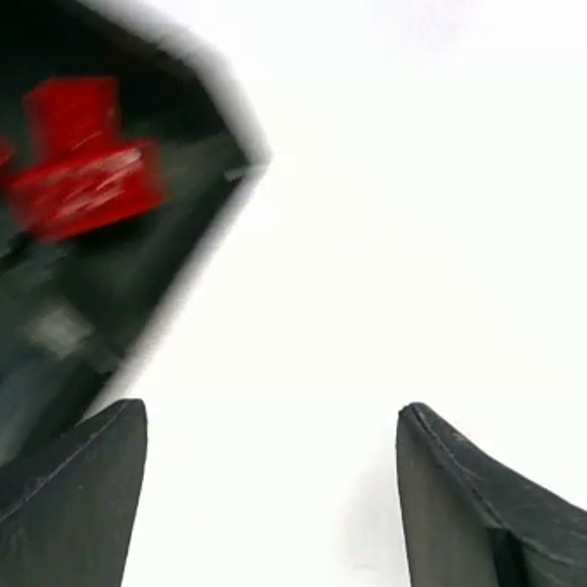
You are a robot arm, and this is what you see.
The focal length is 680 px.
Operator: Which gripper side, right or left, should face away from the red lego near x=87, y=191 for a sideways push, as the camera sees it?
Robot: Right.
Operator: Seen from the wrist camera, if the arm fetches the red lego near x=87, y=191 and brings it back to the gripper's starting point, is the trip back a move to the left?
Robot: No.
